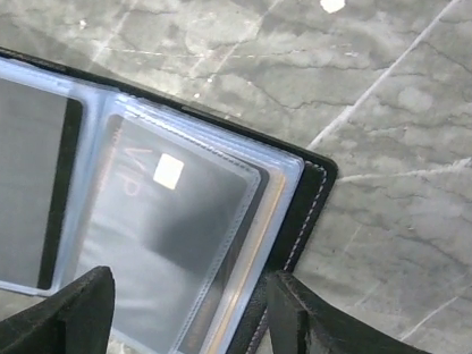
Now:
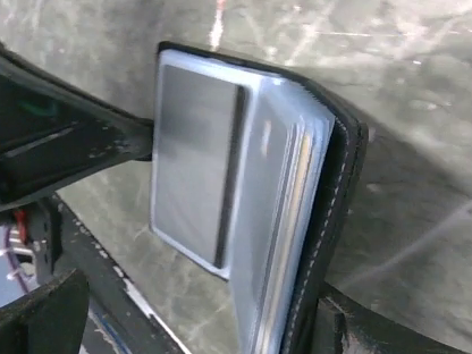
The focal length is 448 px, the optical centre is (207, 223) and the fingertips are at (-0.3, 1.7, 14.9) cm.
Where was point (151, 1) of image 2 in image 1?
out of view
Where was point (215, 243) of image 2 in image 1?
[39, 265]
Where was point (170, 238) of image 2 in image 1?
out of view
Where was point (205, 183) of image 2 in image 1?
[16, 202]
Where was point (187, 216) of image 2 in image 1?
out of view
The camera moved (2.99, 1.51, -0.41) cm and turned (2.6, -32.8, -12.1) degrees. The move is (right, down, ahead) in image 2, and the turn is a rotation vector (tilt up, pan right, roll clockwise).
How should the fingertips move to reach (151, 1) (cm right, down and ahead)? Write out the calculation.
Match in image 1: out of view, so can't triangulate
Estimated depth ≈ 21.8 cm
Right of the camera = (x - centre x) * depth / focal length = (151 - 207) * 21.8 / 448 = -2.7 cm
Down from the camera = (y - centre y) * depth / focal length = (1 - 223) * 21.8 / 448 = -10.8 cm
From the fingertips = (right, down, depth) - fingertips = (-2.7, -10.8, 21.8) - (-0.3, 1.7, 14.9) = (-2.4, -12.5, 6.9) cm
Between the fingers? no
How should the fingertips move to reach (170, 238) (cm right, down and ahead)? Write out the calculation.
Match in image 1: out of view, so can't triangulate
Estimated depth ≈ 23.7 cm
Right of the camera = (x - centre x) * depth / focal length = (170 - 207) * 23.7 / 448 = -2.0 cm
Down from the camera = (y - centre y) * depth / focal length = (238 - 223) * 23.7 / 448 = 0.8 cm
From the fingertips = (right, down, depth) - fingertips = (-2.0, 0.8, 23.7) - (-0.3, 1.7, 14.9) = (-1.7, -0.9, 8.8) cm
Between the fingers? no
